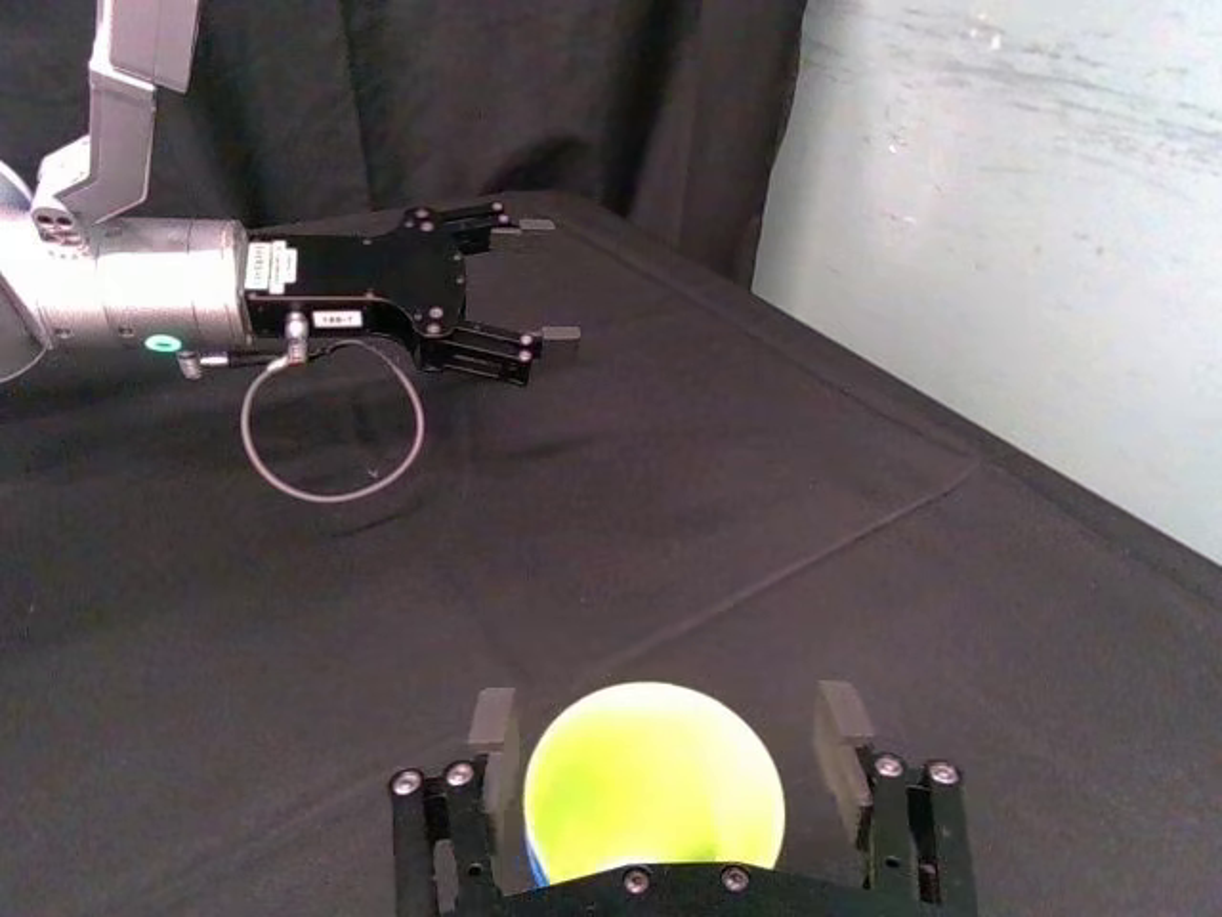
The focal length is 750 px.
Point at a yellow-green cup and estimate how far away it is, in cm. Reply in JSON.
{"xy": [646, 772], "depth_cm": 20.9}
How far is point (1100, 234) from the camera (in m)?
0.64
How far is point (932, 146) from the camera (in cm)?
74.9
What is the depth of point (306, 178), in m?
0.74
